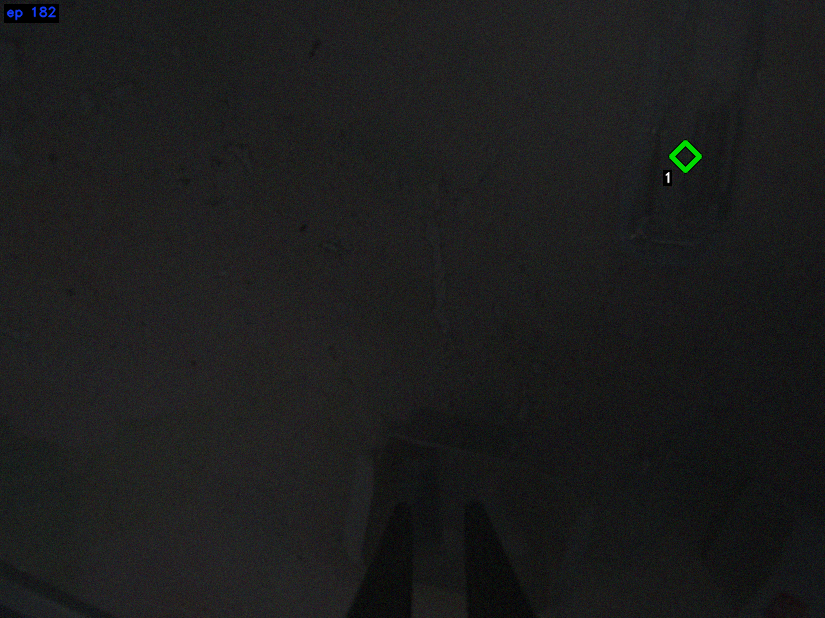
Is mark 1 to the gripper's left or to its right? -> right
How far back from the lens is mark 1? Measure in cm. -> 9.0 centimeters
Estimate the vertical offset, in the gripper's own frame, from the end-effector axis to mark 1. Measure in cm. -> 8.2 centimeters up
